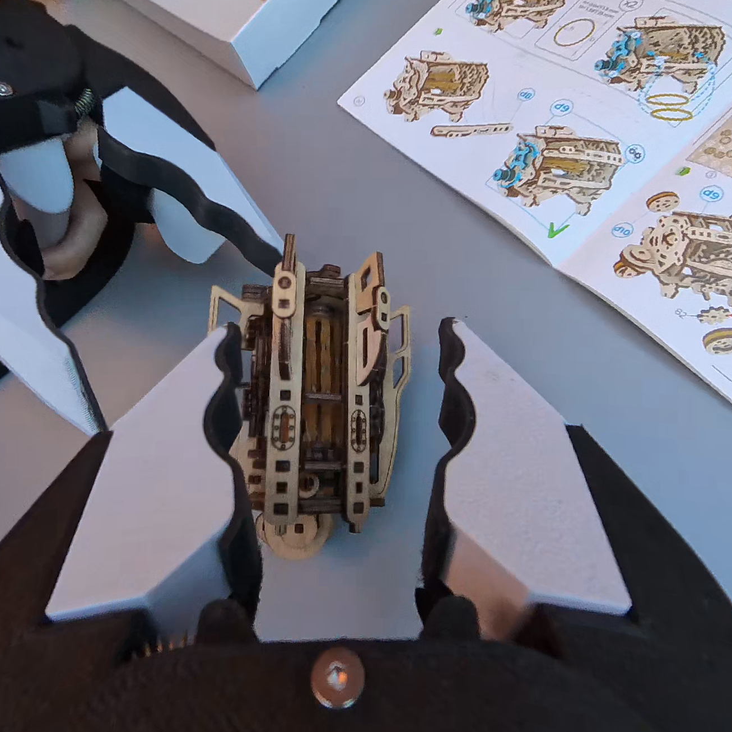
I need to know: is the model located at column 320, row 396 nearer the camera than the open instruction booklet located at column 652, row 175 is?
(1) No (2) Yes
(2)

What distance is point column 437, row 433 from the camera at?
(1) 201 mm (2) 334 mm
(1)

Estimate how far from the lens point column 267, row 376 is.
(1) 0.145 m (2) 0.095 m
(1)

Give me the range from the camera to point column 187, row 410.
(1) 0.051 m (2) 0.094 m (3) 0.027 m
(2)

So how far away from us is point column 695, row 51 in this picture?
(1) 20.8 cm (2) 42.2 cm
(1)

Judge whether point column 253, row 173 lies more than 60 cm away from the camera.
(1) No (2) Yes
(1)

